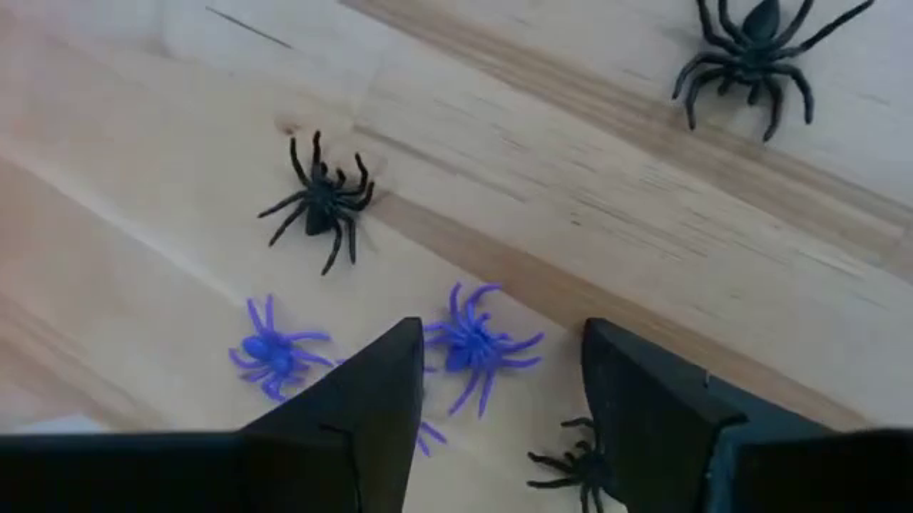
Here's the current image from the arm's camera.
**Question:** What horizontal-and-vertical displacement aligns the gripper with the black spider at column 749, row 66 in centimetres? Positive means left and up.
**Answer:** [-4.5, 5.9]

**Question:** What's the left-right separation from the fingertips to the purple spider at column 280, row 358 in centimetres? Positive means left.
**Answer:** 6.3

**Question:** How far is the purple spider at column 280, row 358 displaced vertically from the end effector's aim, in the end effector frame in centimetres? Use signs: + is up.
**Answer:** -1.8

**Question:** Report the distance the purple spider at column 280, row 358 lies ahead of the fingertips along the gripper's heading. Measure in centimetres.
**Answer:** 1.7

